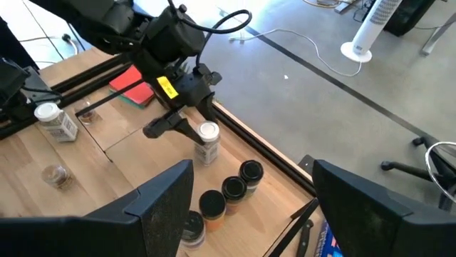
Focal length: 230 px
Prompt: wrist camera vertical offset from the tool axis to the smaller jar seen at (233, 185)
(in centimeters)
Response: down by 17.6 centimeters

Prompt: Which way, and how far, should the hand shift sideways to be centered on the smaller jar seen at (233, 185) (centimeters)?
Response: left by 1.0 centimeters

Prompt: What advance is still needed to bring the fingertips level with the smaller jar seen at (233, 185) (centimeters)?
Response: 24.5 centimeters

